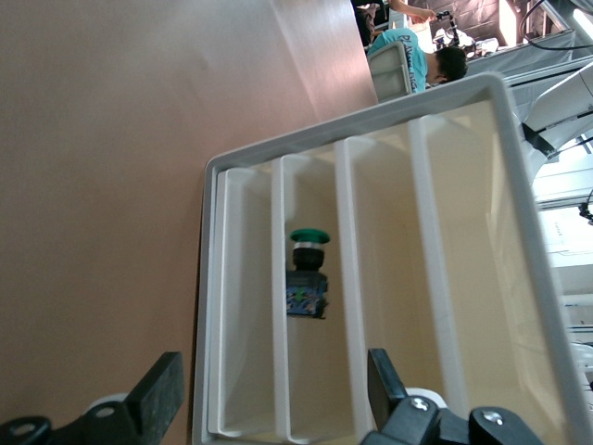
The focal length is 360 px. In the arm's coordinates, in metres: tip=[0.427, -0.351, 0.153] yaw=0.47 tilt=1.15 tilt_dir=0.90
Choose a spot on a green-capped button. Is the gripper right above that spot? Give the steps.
Green-capped button: at (309, 268)
Where the gripper would land: (66, 358)
Gap right in the image ≈ 0.144 m
Gap up in the image ≈ 0.072 m
Image right, in the arm's axes = (cos(yaw), sin(yaw)) = (cos(0.47), sin(0.47)) = (0.892, 0.453)
Image up, in the arm's axes = (-sin(yaw), cos(yaw)) = (-0.453, 0.892)
Move = gap right · image right + gap up · image up = 0.144 · (0.892, 0.453) + 0.072 · (-0.453, 0.892) = (0.096, 0.129) m
New position = tip + move = (0.427, -0.351) + (0.096, 0.129) = (0.523, -0.222) m
Length of the move = √(0.096² + 0.129²) = 0.161 m
Lined up (within 0.02 m)? 0.161 ≥ 0.02, so no
